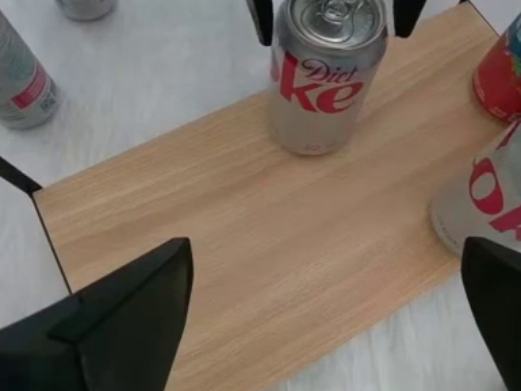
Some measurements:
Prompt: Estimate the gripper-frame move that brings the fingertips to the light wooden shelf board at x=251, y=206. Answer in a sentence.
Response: It's 0.039 m to the left, 0.064 m down and 0.196 m forward in the gripper's frame.

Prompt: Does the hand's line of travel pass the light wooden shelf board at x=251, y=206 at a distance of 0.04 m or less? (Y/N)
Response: N

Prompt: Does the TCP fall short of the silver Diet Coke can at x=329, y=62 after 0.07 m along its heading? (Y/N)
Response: Y

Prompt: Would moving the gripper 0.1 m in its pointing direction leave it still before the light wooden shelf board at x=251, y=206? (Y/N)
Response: Y

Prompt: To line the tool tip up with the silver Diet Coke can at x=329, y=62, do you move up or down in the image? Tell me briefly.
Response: The gripper should go up.

